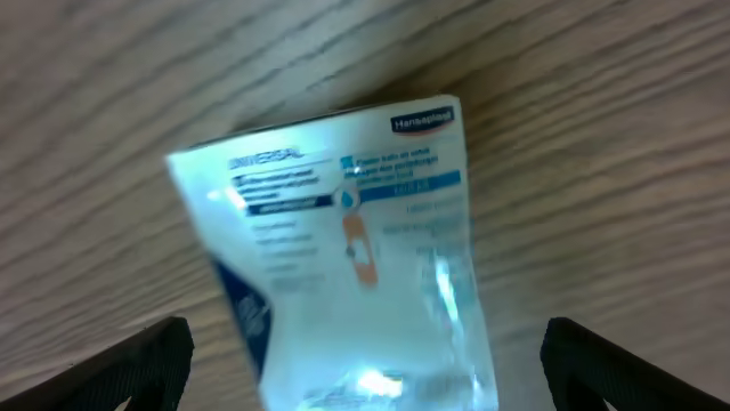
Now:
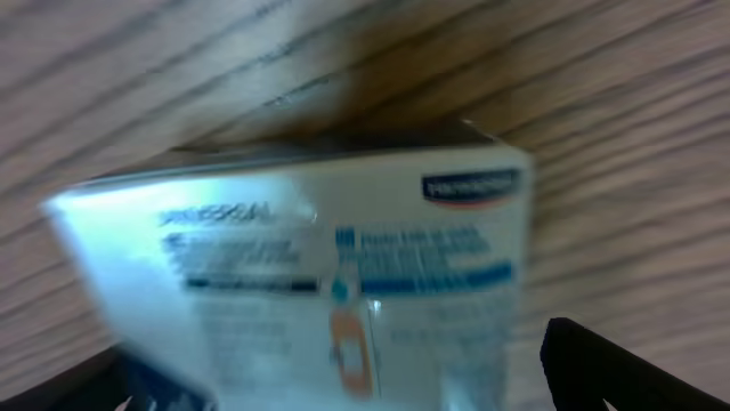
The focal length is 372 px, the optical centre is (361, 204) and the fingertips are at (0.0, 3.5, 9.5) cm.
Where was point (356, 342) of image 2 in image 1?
[360, 236]
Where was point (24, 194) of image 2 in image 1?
[139, 160]
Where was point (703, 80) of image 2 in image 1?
[625, 59]
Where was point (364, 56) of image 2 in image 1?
[372, 52]
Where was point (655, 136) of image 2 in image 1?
[595, 103]
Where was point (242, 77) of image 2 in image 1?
[291, 69]
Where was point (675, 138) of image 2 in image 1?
[611, 104]
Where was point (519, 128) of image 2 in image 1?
[492, 100]
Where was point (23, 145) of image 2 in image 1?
[140, 125]
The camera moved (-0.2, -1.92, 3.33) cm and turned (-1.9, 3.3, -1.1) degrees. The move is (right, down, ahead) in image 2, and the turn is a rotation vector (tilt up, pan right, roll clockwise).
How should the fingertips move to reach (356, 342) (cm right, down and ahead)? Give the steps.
Same point in image 1: (360, 236)
Lens distortion: small
Corrected for the turn = (360, 236) rotated by (1.9, -3.3, 1.1) degrees = (338, 223)
Parallax in y = 223 - 342 = -119 px
Pixels from centre = 223 - 204 = 19 px
Depth = (focal length * move down - pixels from centre * move ahead) / parallax = (372 * (-1.92) - 19 * 3.33) / (-119) = (-714.24 - 63.27) / (-119) = -777.51 / (-119) = 6.5 cm
Right of the camera = (x - centre x) * depth / focal length = (356 - 361) * 6.5 / 372 = -0.1 cm
Down from the camera = (y - centre y) * depth / focal length = (342 - 204) * 6.5 / 372 = 2.4 cm
Offset = (right, down, depth) - fingertips = (-0.1, 2.4, 6.5) - (0.0, 3.5, 9.5) = (-0.1, -1.1, -3.0) cm
Between the fingers? no
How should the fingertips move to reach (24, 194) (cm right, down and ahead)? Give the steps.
Same point in image 1: (139, 160)
Lens distortion: small
Corrected for the turn = (139, 160) rotated by (1.9, -3.3, 1.1) degrees = (109, 141)
Parallax in x = 109 - 24 = 85 px
Pixels from centre = 109 - 361 = -252 px
Depth = (focal length * move right - pixels from centre * move ahead) / parallax = (372 * (-0.2) - (-252) * 3.33) / 85 = (-74.4 - (-839.16)) / 85 = 764.76 / 85 = 9.0 cm
Right of the camera: about -8.3 cm
Down from the camera: about -0.2 cm
Offset = (right, down, depth) - fingertips = (-8.3, -0.2, 9.0) - (0.0, 3.5, 9.5) = (-8.3, -3.7, -0.5) cm
Between the fingers? no
